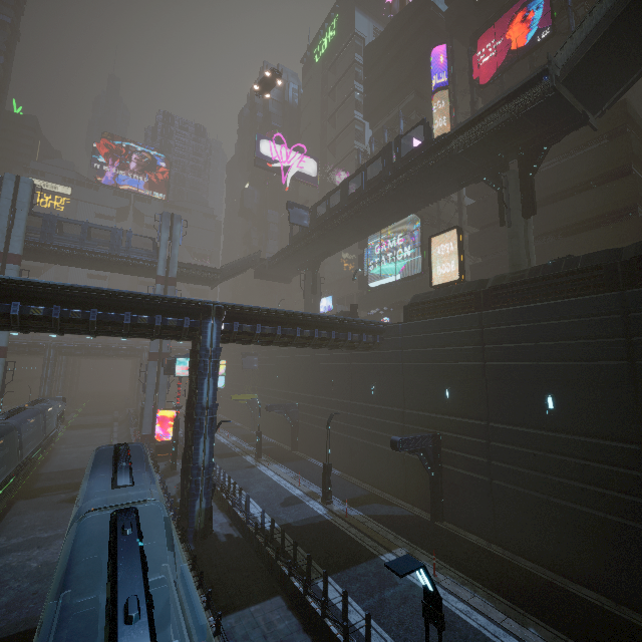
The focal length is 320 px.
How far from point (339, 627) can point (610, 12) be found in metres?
27.8

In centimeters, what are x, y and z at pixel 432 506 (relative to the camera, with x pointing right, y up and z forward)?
(646, -1069, 1855)

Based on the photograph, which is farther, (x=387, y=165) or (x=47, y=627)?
(x=387, y=165)

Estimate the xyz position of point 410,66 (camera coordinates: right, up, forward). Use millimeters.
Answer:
(11196, 31712, 40031)

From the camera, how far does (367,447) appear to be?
2467 cm

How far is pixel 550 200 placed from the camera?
26.5 metres

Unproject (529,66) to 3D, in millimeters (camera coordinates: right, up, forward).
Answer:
(16930, 20684, 26109)

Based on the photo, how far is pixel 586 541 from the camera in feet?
43.6

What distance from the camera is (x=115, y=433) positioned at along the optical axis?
42562mm

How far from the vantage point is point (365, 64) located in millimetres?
48438

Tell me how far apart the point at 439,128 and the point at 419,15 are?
45.9 feet

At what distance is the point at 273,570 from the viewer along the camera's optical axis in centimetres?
1344

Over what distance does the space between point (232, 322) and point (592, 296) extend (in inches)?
684

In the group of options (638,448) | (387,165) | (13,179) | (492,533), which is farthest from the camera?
(13,179)

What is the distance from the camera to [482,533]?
55.5 feet

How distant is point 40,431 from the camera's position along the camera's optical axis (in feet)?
89.7

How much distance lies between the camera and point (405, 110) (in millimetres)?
41531

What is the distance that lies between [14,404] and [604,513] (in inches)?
3720

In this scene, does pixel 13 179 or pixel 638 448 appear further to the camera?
pixel 13 179

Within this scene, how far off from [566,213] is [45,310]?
33.0 metres

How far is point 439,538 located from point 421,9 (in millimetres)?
55762

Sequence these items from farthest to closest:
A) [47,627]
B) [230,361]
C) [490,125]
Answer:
[230,361], [490,125], [47,627]
